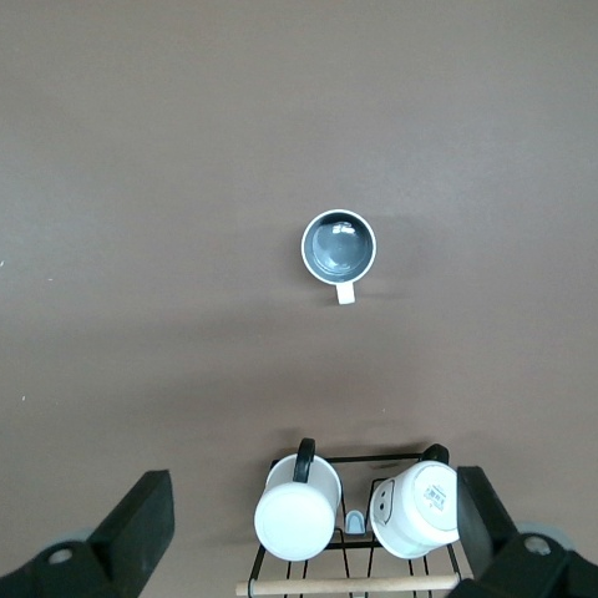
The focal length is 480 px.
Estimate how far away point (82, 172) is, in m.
0.610
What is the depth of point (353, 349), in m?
0.641
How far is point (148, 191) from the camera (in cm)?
61.3
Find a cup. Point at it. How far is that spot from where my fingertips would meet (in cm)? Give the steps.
Where the fingertips would meet: pixel (315, 476), depth ≈ 16.4 cm
Cup: pixel (339, 243), depth ≈ 61.2 cm
Ahead = object depth − fingertip depth = 61.2 − 16.4 = 44.8 cm
Right of the fingertips ≈ 0.1 cm
Down from the fingertips ≈ -13.2 cm
Total distance = √(ahead² + right² + down²) = √(44.8² + 0.1² + (-13.2)²) = 46.7 cm
